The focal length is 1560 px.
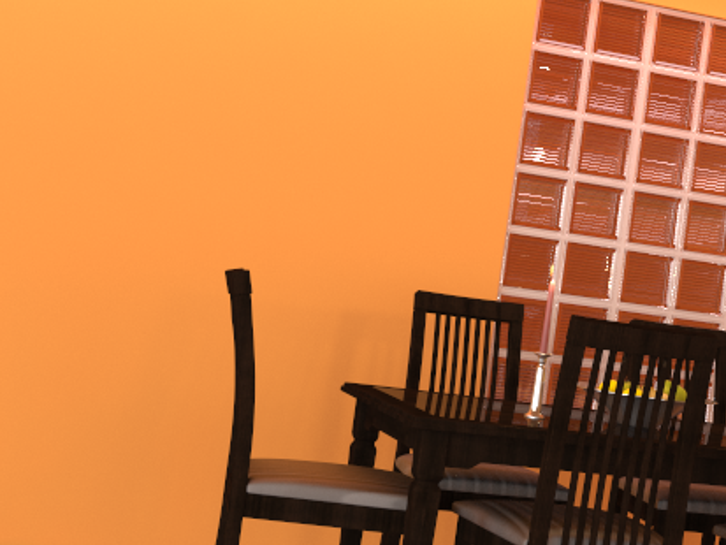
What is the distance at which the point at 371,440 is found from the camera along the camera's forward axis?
11.5 ft

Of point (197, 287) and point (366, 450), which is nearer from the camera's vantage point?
point (366, 450)

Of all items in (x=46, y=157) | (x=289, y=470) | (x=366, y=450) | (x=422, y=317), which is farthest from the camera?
(x=46, y=157)

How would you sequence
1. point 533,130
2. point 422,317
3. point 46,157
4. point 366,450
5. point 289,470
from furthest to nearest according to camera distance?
1. point 533,130
2. point 46,157
3. point 422,317
4. point 366,450
5. point 289,470

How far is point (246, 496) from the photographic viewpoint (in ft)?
10.1

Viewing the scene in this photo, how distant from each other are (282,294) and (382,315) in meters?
0.28

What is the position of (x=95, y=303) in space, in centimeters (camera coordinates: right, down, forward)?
(-69, 8, 419)

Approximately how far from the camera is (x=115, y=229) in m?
4.19

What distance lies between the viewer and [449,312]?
3.86 metres

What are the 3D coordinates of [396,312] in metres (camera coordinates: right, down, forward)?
(0.09, 0.11, 4.35)

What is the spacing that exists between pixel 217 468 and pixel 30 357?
1.84 feet

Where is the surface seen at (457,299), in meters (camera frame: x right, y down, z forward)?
(0.24, 0.07, 3.88)

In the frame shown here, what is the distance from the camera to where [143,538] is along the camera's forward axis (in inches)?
166

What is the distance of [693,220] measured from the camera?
4539 mm

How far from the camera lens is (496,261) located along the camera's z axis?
14.4ft

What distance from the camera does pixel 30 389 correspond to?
164 inches

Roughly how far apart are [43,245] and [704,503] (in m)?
1.81

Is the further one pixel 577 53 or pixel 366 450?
pixel 577 53

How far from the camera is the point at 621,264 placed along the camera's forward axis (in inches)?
177

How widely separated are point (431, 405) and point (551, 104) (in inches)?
59.1

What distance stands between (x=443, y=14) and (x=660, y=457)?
6.26 ft

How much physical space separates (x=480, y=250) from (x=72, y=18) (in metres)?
1.25

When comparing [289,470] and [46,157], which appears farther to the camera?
[46,157]
